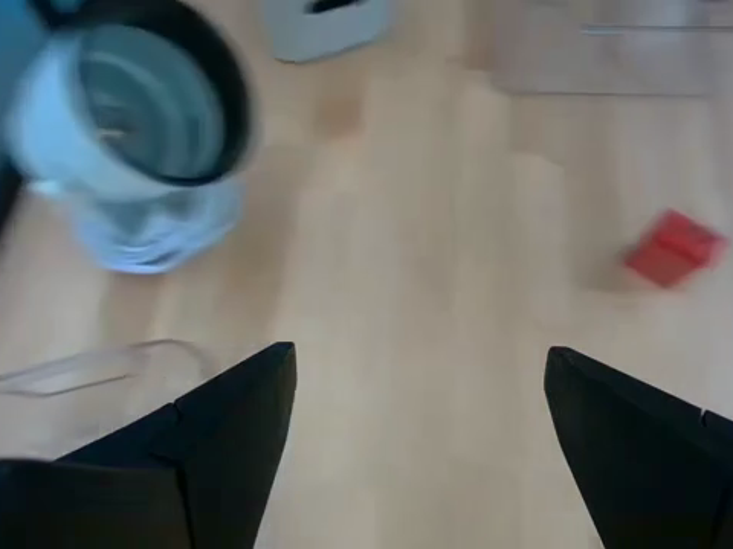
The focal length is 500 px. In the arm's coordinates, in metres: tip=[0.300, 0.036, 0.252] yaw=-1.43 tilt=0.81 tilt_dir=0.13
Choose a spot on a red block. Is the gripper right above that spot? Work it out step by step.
Red block: at (681, 246)
Spot straight below the gripper: (385, 472)
Error right in the image ≈ 0.216 m
Error up in the image ≈ 0.148 m
Image right, in the arm's axes = (cos(yaw), sin(yaw)) = (cos(-1.43), sin(-1.43)) = (0.140, -0.990)
Image up, in the arm's axes = (-sin(yaw), cos(yaw)) = (0.990, 0.140)
Move = error right * image right + error up * image up = 0.216 * (0.140, -0.990) + 0.148 * (0.990, 0.140) = (0.177, -0.193) m
Target = tip + move = (0.300, 0.036) + (0.177, -0.193) = (0.477, -0.157) m
Length of the move = sqrt(0.177^2 + (-0.193)^2) = 0.262 m
Lined up (within 0.02 m)? 0.262 >= 0.02, so no
